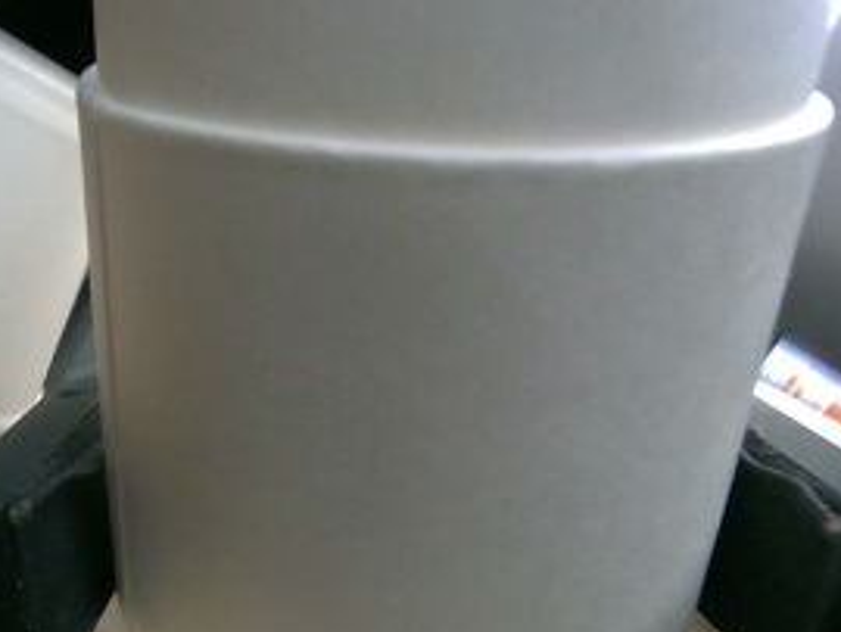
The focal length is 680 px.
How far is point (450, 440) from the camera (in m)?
0.051
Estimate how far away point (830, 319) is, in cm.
257.5
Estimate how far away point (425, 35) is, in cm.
4.2
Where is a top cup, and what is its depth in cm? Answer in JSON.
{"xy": [552, 73], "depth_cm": 4.1}
